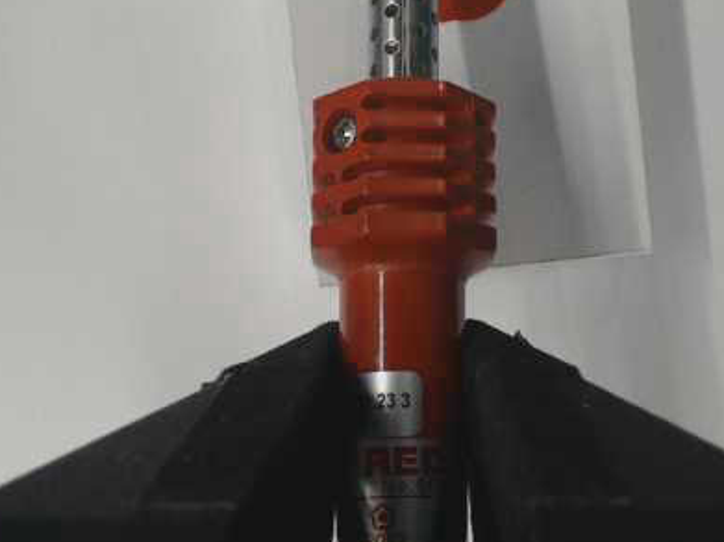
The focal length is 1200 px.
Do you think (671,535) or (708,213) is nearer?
(671,535)

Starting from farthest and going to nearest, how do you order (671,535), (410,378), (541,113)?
(541,113)
(410,378)
(671,535)

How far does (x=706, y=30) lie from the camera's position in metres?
0.21

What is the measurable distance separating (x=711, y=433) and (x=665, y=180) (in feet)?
0.15

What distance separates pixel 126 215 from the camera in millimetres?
215

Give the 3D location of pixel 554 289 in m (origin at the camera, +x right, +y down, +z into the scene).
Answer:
(0.034, 0.003, 0.213)

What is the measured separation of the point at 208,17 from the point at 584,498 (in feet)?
0.50

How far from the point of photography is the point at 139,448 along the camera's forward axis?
98 millimetres

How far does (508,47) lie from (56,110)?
81 millimetres

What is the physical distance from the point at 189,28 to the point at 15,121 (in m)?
0.04

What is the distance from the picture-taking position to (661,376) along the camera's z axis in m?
0.21

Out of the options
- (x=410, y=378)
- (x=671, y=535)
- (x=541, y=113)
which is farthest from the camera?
(x=541, y=113)

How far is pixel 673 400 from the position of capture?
0.21 meters

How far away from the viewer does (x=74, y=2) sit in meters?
0.22

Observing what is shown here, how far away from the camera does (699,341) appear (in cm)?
21.2

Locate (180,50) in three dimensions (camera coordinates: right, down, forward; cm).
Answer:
(-3.2, -3.9, 21.6)

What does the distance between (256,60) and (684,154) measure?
0.08 m

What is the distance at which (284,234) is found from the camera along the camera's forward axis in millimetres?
215

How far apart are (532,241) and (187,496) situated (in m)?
0.12

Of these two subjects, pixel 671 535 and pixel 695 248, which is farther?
pixel 695 248

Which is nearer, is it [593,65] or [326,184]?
[326,184]

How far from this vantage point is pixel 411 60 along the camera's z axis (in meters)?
0.16

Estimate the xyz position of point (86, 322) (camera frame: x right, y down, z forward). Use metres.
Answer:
(-0.049, 0.009, 0.215)
